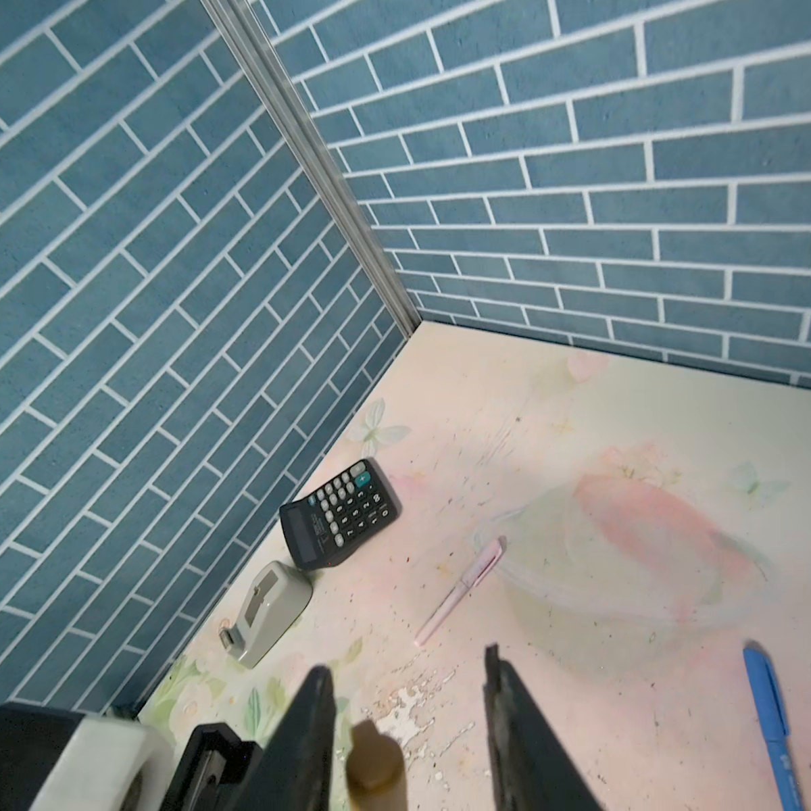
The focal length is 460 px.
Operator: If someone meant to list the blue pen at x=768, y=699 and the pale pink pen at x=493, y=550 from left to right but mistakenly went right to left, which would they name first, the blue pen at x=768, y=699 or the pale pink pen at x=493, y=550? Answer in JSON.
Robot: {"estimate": "the blue pen"}
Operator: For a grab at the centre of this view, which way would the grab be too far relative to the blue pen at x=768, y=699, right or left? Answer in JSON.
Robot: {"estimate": "left"}
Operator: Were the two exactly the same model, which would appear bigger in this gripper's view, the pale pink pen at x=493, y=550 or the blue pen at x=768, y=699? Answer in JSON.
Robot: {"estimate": "the blue pen"}
